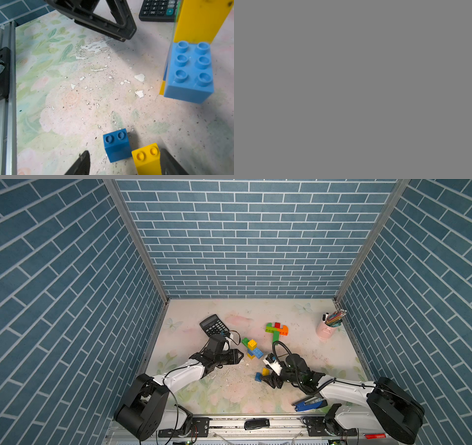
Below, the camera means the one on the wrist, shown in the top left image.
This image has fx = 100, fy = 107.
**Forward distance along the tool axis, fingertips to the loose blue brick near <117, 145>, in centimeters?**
2.8 cm from the fingertips.

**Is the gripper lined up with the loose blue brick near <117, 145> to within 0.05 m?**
yes

